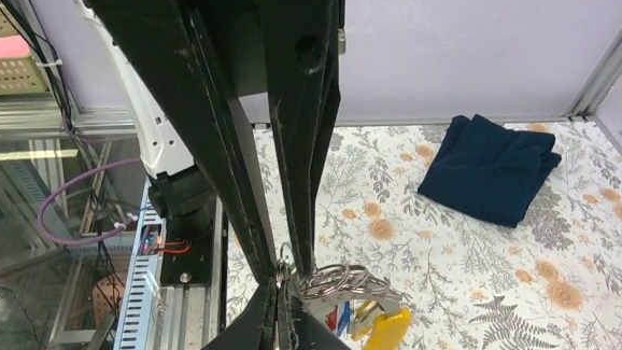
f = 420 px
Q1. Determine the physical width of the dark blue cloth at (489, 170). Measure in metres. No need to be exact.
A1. My estimate is 0.17 metres.

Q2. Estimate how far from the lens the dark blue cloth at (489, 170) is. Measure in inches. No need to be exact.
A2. Around 26 inches.

